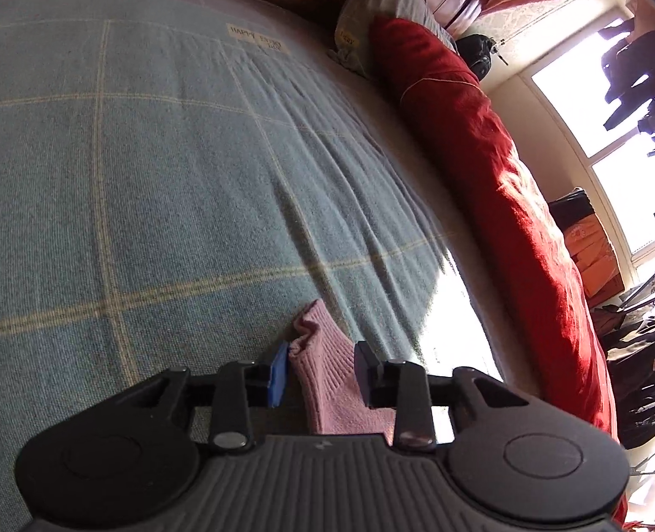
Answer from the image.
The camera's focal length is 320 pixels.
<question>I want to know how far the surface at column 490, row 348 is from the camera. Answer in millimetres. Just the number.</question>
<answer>404</answer>
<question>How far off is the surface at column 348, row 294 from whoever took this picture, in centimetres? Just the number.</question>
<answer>24.7</answer>
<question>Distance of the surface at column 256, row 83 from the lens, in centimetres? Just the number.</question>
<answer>30.8</answer>
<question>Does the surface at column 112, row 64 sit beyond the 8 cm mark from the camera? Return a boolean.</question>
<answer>True</answer>
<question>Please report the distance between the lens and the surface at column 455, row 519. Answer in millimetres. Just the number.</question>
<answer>37</answer>
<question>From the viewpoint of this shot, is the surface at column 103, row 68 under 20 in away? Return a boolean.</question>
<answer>True</answer>
